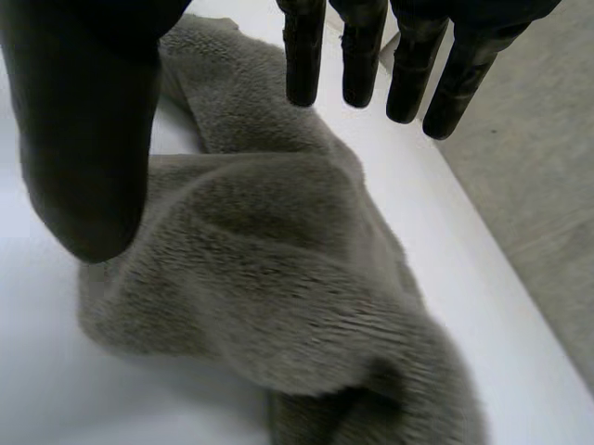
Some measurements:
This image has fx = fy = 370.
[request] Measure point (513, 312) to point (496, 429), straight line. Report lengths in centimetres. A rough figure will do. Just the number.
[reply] 22
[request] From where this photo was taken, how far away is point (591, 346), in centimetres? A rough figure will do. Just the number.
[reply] 52
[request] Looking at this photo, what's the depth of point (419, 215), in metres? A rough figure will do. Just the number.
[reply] 0.50
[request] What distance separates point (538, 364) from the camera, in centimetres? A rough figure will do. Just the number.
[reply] 47
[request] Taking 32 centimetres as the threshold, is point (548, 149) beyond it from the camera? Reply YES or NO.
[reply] YES.
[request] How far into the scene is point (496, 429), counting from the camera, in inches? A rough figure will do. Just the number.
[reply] 13
